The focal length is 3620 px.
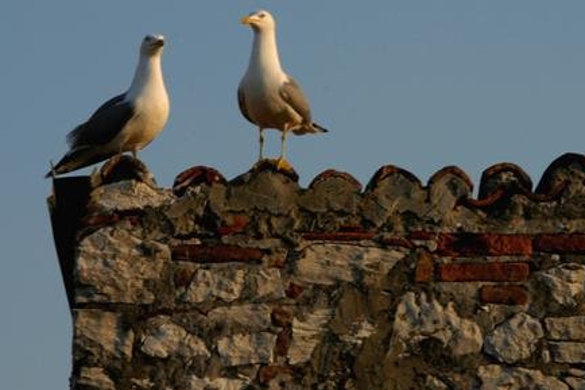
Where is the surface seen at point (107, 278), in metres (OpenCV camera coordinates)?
(-0.81, 0.37, 15.83)

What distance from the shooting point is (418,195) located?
16038 millimetres

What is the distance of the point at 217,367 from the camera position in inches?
617

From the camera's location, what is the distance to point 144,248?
15.9 m

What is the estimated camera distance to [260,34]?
826 inches

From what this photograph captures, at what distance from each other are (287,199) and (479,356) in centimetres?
116

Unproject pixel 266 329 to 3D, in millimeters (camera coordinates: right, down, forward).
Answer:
(-114, 587, 15751)

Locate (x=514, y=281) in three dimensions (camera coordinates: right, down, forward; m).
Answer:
(0.97, 0.38, 15.79)

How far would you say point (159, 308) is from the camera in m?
15.8

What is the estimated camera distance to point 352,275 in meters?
15.9

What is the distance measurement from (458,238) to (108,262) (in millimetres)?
1546

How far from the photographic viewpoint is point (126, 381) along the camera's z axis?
1562 centimetres

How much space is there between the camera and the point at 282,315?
1577 cm

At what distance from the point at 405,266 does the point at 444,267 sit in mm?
173

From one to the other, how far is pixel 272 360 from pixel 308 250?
570mm

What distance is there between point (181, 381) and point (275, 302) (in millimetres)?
554

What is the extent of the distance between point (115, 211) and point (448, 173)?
4.89ft

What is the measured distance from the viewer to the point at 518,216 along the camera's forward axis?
16.0 metres
